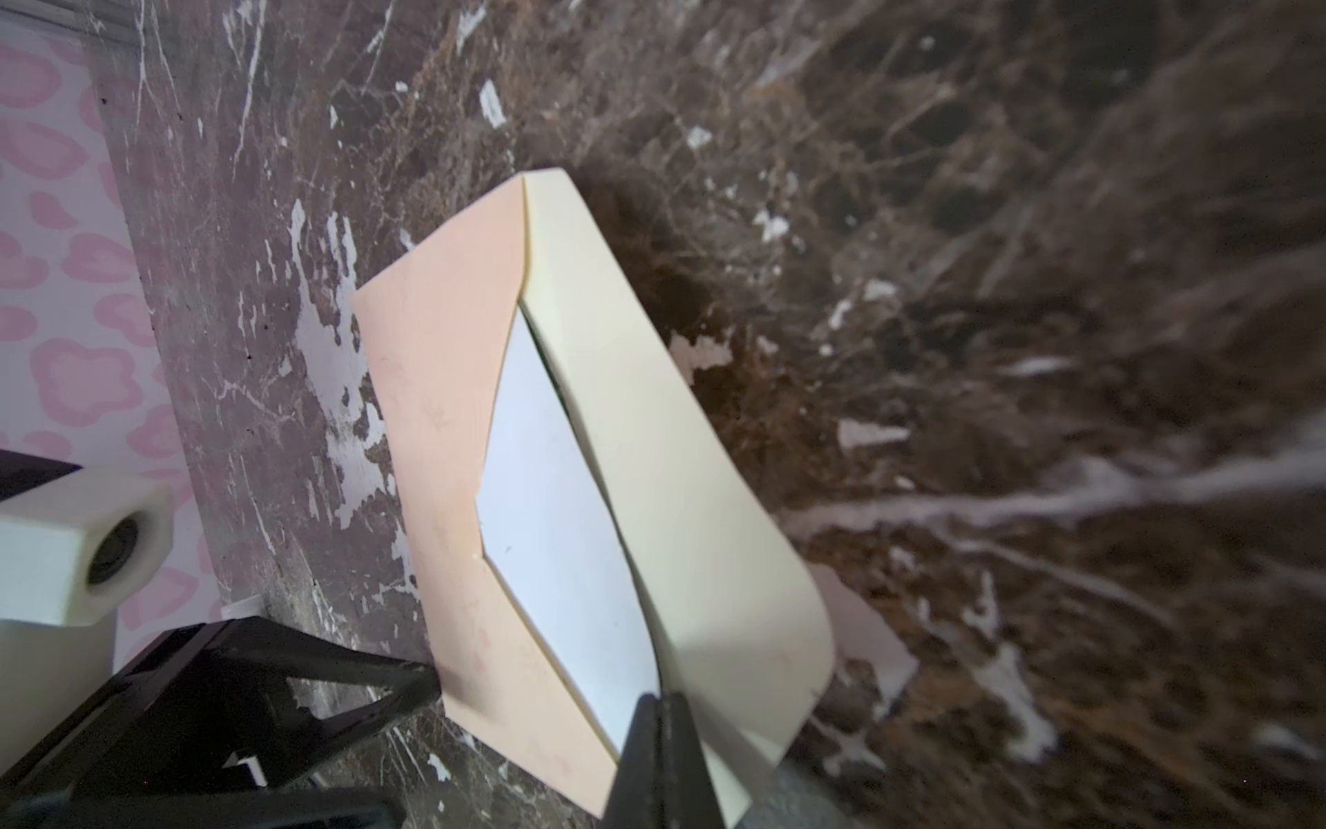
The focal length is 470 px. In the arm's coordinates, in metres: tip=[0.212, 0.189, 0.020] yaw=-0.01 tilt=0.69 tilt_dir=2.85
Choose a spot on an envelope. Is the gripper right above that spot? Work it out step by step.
Envelope: at (729, 599)
Spot straight below the gripper: (676, 658)
Error right in the image ≈ 0.010 m
Error up in the image ≈ 0.017 m
Image right, in the arm's axes = (cos(yaw), sin(yaw)) = (cos(-0.01), sin(-0.01)) = (1.000, -0.010)
Image up, in the arm's axes = (-sin(yaw), cos(yaw)) = (0.010, 1.000)
Move = error right × image right + error up × image up = 0.010 × (1.000, -0.010) + 0.017 × (0.010, 1.000) = (0.010, 0.017) m
Goal = tip + move = (0.212, 0.189) + (0.010, 0.017) = (0.222, 0.206) m
Length of the move = √(0.010² + 0.017²) = 0.01972 m
Lined up (within 0.02 m)? 0.01972 < 0.02, so yes
